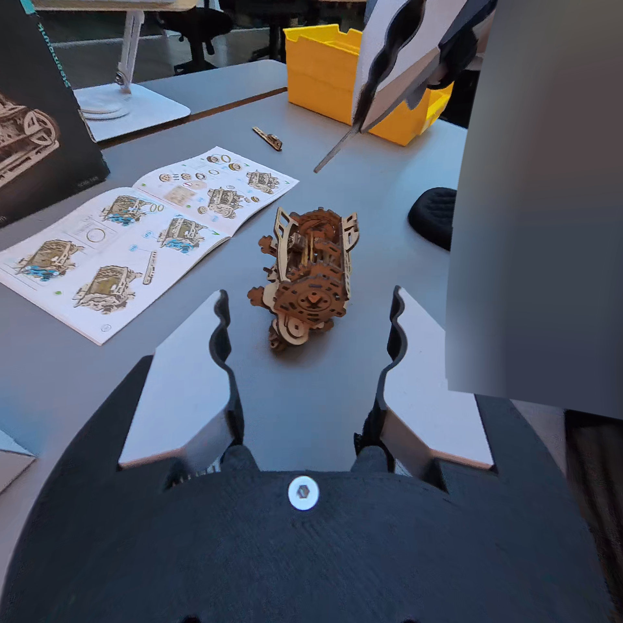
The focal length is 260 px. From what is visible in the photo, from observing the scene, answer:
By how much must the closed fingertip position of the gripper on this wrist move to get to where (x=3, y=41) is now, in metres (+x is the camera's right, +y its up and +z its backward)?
(-0.232, 0.189, -0.044)

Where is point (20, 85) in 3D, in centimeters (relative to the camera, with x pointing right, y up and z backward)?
(-23.9, 18.5, -21.4)

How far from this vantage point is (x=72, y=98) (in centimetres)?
24.9

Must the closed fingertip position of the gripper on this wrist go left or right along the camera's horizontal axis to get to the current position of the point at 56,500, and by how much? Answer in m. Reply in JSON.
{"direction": "left", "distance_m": 0.051}

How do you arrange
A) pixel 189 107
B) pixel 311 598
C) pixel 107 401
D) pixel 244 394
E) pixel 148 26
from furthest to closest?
pixel 148 26
pixel 189 107
pixel 244 394
pixel 107 401
pixel 311 598

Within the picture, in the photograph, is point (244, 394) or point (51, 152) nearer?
point (244, 394)

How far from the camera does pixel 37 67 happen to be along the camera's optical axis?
0.718 ft

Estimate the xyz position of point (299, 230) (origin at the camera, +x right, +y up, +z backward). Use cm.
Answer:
(-1.0, 6.7, -21.4)

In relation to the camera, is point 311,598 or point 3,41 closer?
point 311,598

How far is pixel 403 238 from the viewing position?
0.325 metres

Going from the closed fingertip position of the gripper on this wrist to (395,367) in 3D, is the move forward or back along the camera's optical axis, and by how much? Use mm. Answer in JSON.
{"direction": "back", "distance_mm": 70}

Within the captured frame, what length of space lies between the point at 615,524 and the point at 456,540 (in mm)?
220

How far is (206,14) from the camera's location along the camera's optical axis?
206.4cm

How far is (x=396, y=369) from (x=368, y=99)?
0.697 feet

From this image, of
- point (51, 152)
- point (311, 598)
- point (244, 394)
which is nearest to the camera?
point (311, 598)

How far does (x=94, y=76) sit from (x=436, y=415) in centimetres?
369.4

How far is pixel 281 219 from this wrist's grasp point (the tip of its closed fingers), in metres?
0.186

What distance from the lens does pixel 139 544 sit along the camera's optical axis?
4.4 cm

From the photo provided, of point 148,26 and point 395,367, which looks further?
point 148,26

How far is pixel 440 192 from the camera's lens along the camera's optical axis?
368 mm

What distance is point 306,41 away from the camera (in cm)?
44.9

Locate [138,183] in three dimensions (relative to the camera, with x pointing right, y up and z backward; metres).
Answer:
(-0.204, 0.151, -0.308)

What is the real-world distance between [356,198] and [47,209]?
1.147 feet

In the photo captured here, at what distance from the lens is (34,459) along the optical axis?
0.487ft

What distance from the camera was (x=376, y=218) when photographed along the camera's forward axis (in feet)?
1.121

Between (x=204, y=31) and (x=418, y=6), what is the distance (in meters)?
2.950

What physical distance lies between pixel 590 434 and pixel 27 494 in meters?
0.366
